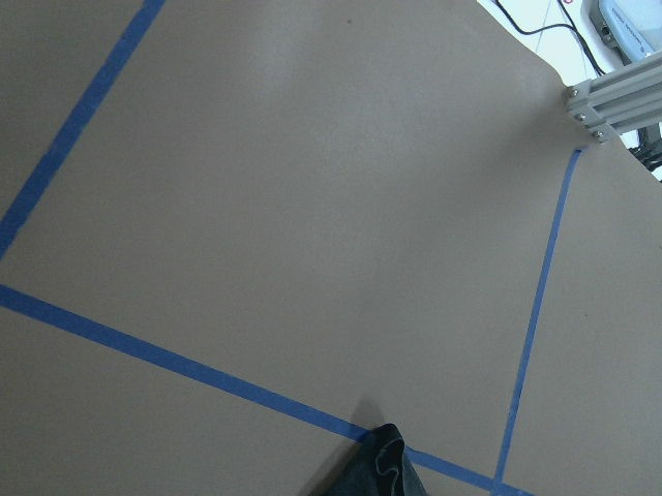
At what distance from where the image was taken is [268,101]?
33.6 centimetres

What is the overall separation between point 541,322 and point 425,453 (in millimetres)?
173

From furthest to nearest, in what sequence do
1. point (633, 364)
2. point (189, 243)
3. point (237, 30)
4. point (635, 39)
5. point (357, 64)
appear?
1. point (635, 39)
2. point (633, 364)
3. point (357, 64)
4. point (237, 30)
5. point (189, 243)

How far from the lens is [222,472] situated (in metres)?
0.29

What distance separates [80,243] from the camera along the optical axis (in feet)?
0.88

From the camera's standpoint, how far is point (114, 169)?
282 mm

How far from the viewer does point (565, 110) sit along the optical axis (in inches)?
19.73

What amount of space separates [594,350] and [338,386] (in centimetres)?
29.8

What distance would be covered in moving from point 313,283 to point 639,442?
418 millimetres

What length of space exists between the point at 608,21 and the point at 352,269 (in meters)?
0.65

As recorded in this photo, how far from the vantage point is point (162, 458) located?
27.7 cm

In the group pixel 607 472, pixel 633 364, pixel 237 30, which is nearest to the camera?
pixel 237 30

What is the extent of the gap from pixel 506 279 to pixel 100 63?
0.36m

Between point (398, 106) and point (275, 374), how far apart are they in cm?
23.3

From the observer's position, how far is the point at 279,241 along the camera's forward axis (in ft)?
1.08

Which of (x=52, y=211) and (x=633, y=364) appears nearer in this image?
(x=52, y=211)

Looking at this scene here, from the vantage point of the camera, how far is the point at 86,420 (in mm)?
261

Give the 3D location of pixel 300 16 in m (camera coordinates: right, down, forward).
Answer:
(-0.023, -0.174, 0.356)

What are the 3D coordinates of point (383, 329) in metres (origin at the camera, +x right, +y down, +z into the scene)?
(0.039, 0.059, 0.361)

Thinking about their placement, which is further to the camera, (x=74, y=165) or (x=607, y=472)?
(x=607, y=472)

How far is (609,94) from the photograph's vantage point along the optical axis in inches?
18.21

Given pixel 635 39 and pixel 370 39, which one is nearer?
pixel 370 39

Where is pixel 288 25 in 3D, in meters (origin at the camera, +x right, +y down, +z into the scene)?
(-0.032, -0.164, 0.350)
